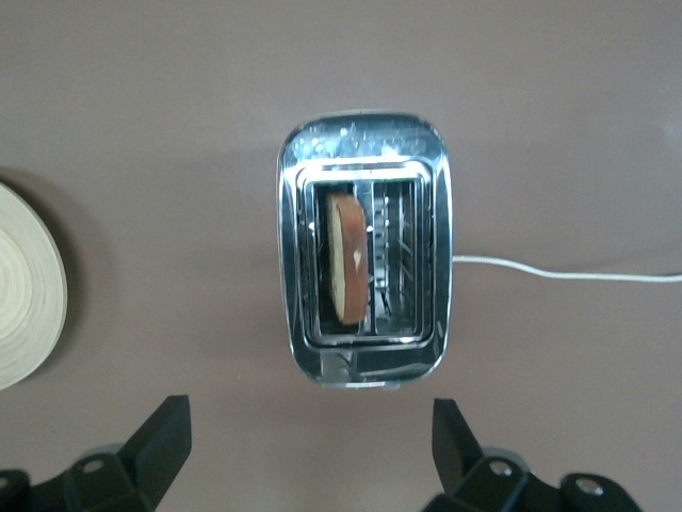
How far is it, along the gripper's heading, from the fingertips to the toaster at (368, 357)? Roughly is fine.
around 22 cm
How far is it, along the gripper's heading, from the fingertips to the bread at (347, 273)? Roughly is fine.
around 16 cm
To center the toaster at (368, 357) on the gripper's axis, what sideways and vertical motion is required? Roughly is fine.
right: 4 cm, down: 6 cm
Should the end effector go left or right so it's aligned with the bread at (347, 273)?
right
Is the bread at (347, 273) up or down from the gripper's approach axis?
up
